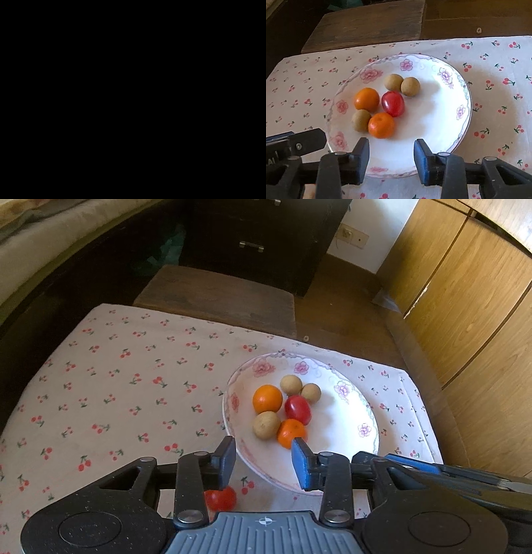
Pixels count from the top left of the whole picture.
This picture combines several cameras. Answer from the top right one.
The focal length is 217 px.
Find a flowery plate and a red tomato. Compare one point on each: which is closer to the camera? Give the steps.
Flowery plate: pixel (458, 124), depth: about 23.1 cm
Red tomato: pixel (393, 104), depth: about 27.0 cm
Compare the depths: 23.1 < 27.0
Closer to the camera: flowery plate
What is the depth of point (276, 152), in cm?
11.1
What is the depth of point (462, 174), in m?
0.076
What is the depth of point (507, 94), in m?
0.258
